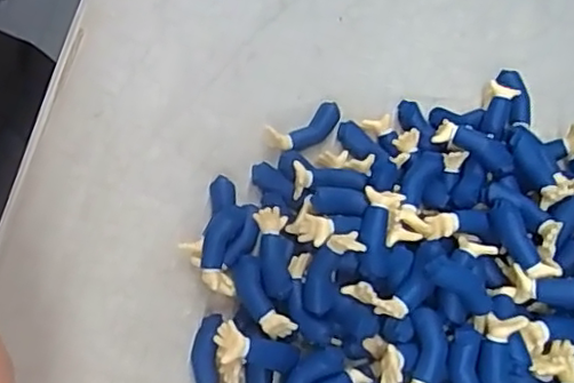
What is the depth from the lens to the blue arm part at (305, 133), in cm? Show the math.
Opposite edges: (269, 145), (340, 111)
Actual size parallel to the image plane ≈ 2.9 cm
Size in the image = sqrt((340 - 269)^2 + (145 - 111)^2) = 79 px
Focal length ≈ 660 px
Distance = focal length * actual size / size in the image = 660 * 2.9 / 79 = 24.2 cm
